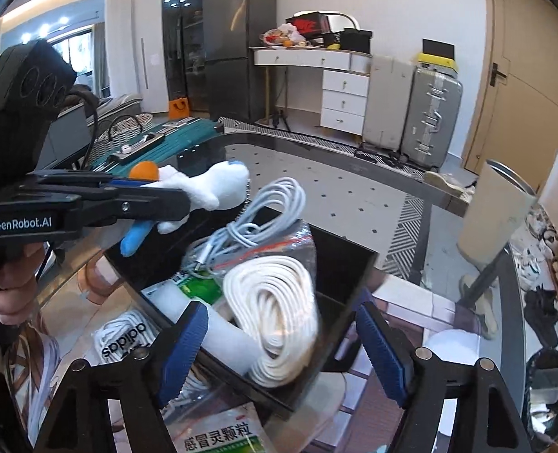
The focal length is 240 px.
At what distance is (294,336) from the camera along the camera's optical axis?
0.449 ft

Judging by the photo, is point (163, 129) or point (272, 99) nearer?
point (163, 129)

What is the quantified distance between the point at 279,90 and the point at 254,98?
0.333m

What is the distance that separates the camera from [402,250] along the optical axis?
26.6 cm

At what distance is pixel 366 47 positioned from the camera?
1.284 meters

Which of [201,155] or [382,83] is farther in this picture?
[382,83]

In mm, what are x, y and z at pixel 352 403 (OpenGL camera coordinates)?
(55, -131, -136)

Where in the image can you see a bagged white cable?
[255, 220]

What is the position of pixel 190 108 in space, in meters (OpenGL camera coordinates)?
(-1.029, 1.402, -2.443)

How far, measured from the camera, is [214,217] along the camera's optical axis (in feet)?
0.778

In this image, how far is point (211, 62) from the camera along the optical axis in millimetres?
1831

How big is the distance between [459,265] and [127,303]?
39.3cm

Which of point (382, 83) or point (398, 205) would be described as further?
point (382, 83)

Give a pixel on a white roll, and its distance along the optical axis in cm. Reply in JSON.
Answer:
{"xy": [227, 333], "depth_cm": 12.7}

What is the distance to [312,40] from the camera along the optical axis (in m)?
1.580

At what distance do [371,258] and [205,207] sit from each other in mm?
114

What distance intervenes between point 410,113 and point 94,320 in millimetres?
1800

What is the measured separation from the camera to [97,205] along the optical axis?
0.091 meters

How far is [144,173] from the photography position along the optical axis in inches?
13.87

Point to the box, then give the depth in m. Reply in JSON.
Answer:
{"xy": [343, 263], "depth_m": 0.173}
